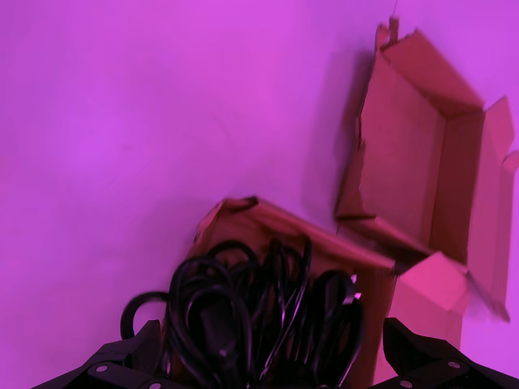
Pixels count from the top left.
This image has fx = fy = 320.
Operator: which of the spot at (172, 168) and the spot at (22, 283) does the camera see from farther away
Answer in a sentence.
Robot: The spot at (172, 168) lies farther out.
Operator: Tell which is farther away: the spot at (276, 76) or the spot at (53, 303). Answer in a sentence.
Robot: That would be the spot at (276, 76).
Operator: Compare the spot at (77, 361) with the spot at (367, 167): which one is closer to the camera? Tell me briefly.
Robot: the spot at (77, 361)
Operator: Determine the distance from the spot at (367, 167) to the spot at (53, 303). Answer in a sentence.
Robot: I get 0.326 meters.
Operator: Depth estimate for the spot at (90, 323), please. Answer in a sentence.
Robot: The camera is 0.215 meters from the spot at (90, 323).
